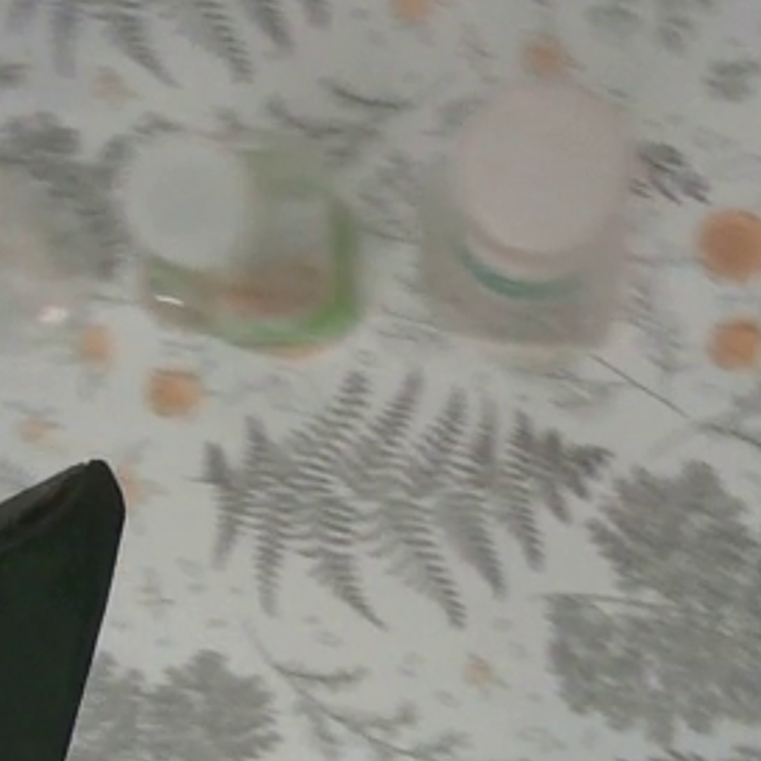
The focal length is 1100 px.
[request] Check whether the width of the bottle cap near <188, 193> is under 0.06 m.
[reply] yes
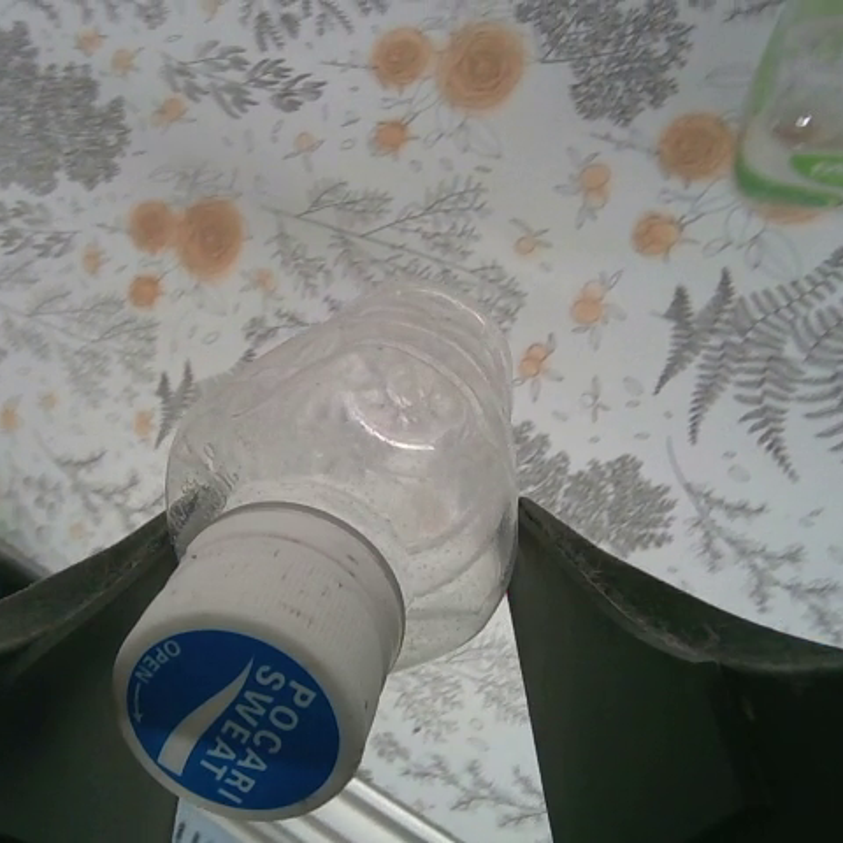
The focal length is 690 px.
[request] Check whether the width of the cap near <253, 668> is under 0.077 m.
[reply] yes
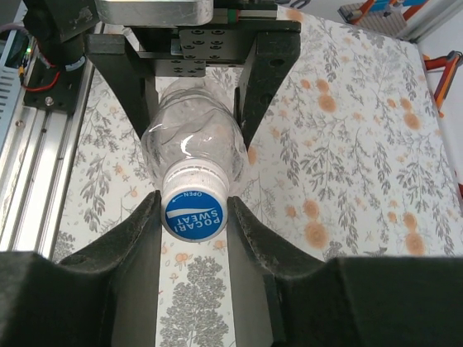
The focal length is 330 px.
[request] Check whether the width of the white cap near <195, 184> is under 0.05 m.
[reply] yes
